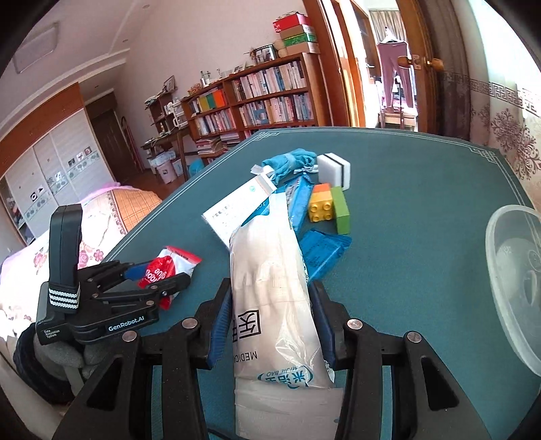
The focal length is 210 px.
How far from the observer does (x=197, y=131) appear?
7.072 ft

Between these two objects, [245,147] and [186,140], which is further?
[186,140]

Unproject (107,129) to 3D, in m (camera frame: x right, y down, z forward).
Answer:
(-3.876, -2.353, 3.352)

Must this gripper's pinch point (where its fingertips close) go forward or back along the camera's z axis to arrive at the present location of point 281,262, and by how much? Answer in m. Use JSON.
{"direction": "back", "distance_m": 0.018}

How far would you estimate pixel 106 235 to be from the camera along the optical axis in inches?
40.84

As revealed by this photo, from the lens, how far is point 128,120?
3506 mm

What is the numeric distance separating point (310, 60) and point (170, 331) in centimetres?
156.1

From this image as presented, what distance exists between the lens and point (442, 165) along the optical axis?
0.273 m

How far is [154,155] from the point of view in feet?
9.308

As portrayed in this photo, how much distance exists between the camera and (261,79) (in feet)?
4.393

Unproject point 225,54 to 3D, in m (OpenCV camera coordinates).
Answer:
(-0.433, -1.660, 1.427)

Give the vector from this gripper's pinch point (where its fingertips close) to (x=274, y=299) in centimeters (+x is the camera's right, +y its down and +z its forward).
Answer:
(0.0, -0.3, -3.3)

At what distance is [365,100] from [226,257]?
9.193 ft

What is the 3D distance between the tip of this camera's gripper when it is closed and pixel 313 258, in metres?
0.076

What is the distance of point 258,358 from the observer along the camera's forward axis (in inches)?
3.15

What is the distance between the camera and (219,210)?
0.248m

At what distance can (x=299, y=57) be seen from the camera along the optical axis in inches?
40.00

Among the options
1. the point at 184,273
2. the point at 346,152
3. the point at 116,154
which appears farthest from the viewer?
the point at 116,154

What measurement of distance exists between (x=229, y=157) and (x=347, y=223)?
1.414 ft

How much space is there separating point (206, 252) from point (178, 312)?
0.306ft

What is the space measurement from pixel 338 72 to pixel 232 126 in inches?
43.79

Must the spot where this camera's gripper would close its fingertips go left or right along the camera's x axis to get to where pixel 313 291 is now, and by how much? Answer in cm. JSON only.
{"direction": "right", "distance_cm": 2.1}

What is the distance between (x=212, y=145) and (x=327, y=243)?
2165mm

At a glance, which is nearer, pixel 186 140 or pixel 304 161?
pixel 304 161

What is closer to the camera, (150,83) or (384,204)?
(384,204)

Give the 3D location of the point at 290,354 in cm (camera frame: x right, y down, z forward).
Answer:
(0.9, 5.4, 7.8)

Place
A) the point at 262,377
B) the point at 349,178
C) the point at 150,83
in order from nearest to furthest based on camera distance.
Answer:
1. the point at 262,377
2. the point at 349,178
3. the point at 150,83
